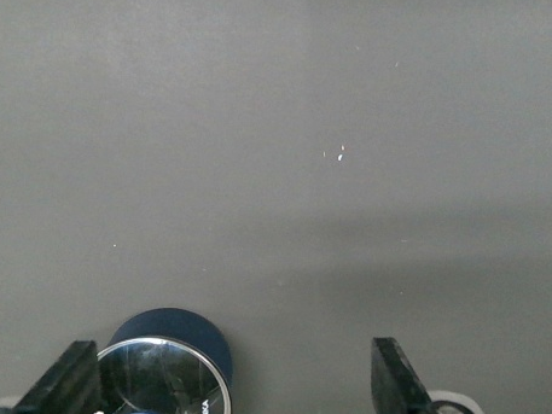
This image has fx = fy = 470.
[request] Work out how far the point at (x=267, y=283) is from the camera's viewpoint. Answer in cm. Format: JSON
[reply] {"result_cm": 56.6}
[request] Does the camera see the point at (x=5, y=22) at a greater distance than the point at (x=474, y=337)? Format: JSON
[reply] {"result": false}
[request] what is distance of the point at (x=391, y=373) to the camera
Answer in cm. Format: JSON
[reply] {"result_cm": 12.7}
